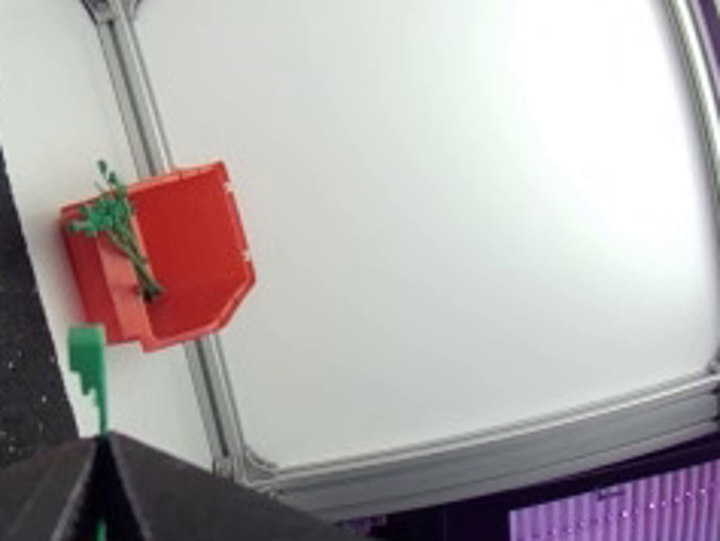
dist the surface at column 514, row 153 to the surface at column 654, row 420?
40.0 cm
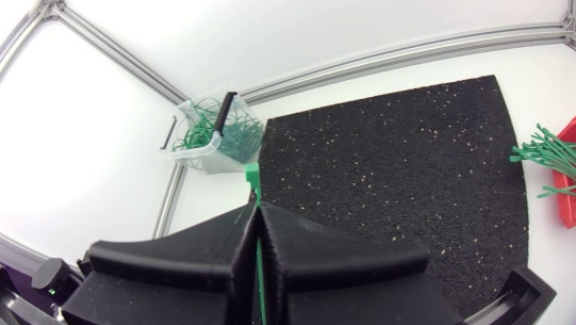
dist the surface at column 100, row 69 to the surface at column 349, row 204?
82.9 cm
